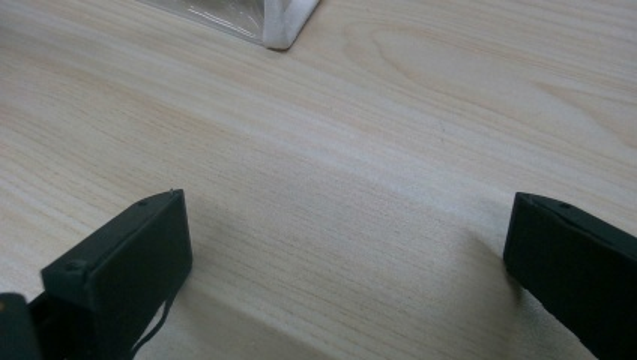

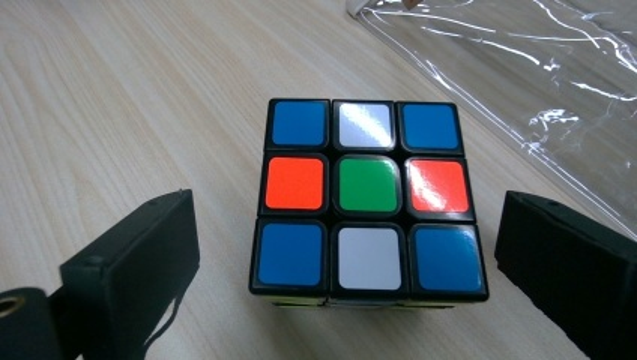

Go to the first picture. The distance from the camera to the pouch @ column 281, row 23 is 136mm.
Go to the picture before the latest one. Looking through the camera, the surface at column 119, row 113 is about 121mm away.
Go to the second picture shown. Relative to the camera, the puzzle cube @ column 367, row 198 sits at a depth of 84mm.
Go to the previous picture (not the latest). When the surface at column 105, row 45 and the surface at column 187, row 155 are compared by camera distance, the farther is the surface at column 105, row 45.
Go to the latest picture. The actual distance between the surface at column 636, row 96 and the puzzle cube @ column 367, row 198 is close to 179mm.
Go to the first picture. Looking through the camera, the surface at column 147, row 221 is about 66mm away.
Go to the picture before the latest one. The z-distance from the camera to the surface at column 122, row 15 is 147mm.
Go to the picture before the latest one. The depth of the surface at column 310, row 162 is 112mm.
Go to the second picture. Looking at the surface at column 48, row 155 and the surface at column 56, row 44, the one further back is the surface at column 56, row 44.
